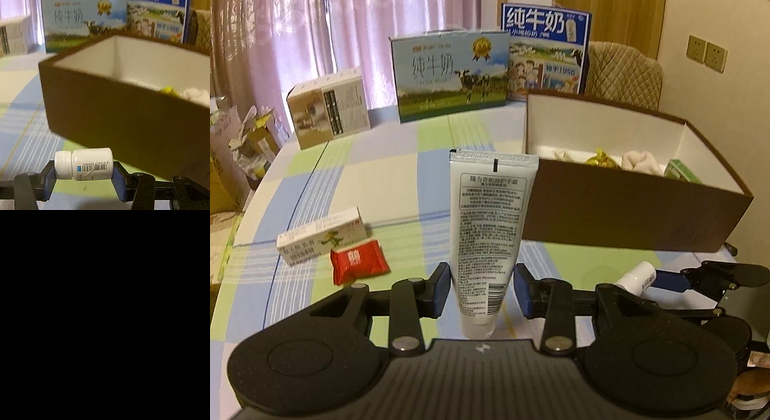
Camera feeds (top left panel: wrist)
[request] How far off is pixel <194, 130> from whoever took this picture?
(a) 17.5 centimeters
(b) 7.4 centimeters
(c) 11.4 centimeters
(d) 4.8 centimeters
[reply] a
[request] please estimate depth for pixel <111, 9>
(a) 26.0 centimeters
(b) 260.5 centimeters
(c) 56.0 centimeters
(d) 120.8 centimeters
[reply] c
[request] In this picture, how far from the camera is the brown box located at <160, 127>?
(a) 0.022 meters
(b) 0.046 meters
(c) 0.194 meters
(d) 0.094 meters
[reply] c
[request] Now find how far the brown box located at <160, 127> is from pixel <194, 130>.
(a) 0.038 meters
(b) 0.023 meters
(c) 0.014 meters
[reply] a
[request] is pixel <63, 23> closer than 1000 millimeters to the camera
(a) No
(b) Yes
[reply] b
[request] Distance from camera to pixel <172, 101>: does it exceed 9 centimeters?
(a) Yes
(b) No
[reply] a
